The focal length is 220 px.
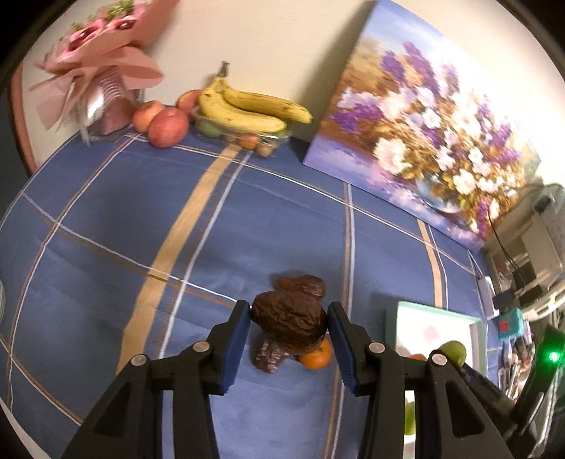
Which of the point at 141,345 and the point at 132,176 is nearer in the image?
the point at 141,345

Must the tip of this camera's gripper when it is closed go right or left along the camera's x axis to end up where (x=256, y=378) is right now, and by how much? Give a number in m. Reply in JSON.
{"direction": "left", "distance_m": 0.030}

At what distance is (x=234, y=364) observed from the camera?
7.8 cm

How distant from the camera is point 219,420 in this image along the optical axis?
155 mm

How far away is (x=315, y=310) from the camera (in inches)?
4.38

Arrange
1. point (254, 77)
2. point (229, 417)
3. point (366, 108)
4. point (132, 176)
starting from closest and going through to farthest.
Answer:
point (229, 417) < point (132, 176) < point (366, 108) < point (254, 77)

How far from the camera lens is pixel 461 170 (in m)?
0.340

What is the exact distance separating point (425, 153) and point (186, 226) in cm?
44.7

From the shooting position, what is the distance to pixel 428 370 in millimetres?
59

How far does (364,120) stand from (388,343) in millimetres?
365

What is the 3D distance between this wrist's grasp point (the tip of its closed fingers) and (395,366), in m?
0.080

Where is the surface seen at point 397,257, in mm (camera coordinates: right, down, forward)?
(195, 17, 344)

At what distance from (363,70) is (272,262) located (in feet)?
1.155

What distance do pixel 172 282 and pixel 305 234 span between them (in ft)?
0.615

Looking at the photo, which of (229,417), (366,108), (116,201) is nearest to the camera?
(229,417)

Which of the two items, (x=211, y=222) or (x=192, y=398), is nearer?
(x=192, y=398)

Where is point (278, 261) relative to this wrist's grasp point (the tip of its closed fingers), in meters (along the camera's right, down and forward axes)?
(-0.010, -0.018, 0.140)

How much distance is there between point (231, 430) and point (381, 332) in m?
0.225

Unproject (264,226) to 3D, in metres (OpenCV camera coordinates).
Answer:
(-0.029, -0.029, 0.291)

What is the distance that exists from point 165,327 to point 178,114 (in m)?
0.339

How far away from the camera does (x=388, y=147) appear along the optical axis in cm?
34.9

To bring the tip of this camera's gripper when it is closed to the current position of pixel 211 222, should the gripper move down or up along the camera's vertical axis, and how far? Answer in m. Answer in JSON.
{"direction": "up", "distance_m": 0.068}

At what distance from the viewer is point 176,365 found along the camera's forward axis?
0.216ft

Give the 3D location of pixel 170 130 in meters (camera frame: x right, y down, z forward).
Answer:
(-0.196, -0.199, 0.288)

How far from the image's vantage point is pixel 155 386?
0.188 ft

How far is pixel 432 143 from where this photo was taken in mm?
322

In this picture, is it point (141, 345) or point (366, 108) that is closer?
point (141, 345)
